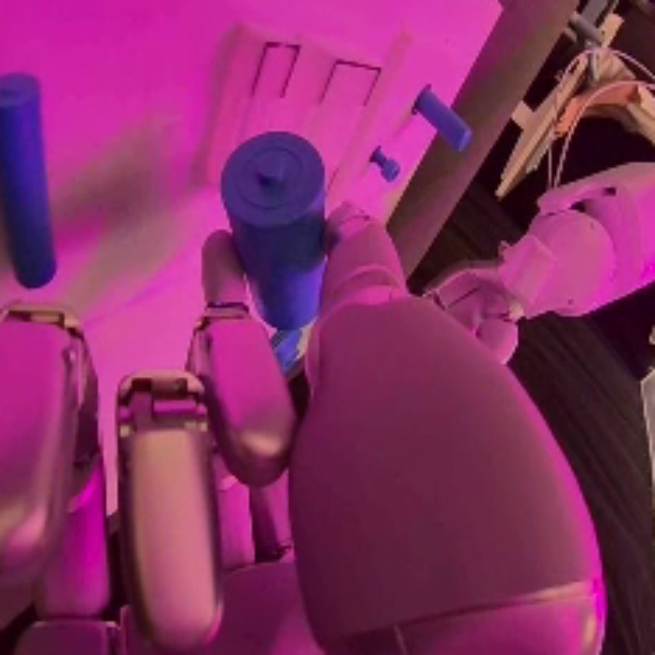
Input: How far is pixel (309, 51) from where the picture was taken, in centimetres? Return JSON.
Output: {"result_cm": 12.6}
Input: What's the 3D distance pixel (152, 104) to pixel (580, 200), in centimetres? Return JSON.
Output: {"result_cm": 41.6}
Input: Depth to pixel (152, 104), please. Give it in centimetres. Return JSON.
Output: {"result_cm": 10.6}
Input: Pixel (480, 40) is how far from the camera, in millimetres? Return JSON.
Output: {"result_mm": 279}
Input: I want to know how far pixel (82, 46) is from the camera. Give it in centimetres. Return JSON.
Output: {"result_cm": 7.5}
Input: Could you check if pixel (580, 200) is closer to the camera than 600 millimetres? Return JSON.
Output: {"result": true}
